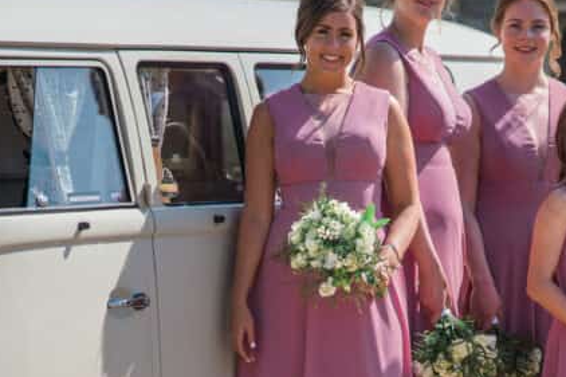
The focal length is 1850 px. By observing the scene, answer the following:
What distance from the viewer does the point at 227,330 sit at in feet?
22.2

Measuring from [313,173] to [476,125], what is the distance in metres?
0.97

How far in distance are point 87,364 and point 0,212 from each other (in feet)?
2.03

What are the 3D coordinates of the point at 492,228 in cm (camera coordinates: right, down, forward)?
(84, 16, 739)

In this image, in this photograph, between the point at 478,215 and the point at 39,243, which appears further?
the point at 478,215

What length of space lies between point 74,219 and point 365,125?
1.18 metres

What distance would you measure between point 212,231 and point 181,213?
177 millimetres

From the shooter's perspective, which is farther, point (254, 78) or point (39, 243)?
point (254, 78)

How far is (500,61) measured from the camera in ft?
29.1

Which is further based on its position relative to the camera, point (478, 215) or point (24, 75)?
point (478, 215)

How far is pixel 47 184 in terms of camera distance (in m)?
6.17

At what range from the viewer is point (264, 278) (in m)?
6.71

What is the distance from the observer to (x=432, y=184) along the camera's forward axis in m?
7.10

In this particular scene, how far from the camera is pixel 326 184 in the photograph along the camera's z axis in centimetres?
668

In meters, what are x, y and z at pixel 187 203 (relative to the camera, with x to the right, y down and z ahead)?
(-0.35, 0.05, 6.73)

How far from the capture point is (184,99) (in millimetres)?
6831

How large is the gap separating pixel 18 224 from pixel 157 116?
914 mm

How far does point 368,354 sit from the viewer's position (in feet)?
21.6

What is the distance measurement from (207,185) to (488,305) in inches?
46.5

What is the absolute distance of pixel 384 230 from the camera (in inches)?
266

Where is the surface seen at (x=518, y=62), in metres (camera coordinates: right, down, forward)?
(0.95, -0.51, 7.42)
